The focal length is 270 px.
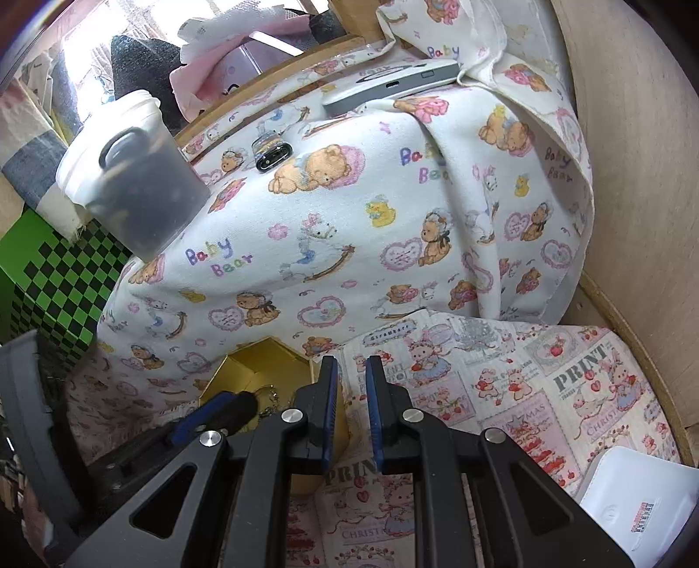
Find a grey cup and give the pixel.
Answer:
[140,192]

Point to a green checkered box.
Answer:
(53, 284)

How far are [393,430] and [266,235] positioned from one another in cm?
11.2

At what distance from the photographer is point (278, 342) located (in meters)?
0.20

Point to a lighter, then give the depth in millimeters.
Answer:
(273, 153), 131 millimeters

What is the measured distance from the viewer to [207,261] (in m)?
0.14

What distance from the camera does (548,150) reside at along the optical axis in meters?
0.13

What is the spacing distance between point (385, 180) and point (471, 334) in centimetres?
12.9

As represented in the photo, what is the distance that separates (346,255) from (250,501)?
0.13 metres

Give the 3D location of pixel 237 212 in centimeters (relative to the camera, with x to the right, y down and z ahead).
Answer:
(-6.0, -4.4, 12.9)

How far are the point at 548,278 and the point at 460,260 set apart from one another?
118 millimetres

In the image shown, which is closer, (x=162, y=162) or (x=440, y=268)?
(x=162, y=162)

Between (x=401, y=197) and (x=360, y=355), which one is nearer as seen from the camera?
(x=401, y=197)

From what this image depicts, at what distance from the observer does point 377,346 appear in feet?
0.68

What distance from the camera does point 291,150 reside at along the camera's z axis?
0.429 ft

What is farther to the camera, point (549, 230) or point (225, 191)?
point (549, 230)

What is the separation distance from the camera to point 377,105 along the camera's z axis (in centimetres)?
12.2

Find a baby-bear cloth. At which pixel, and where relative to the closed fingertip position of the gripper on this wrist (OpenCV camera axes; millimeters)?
(350, 219), offset (-1, -77, 12)

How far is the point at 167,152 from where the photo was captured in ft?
0.42

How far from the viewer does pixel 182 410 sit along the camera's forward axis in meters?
0.25

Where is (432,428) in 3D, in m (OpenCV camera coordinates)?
(0.025, 0.040, 0.071)
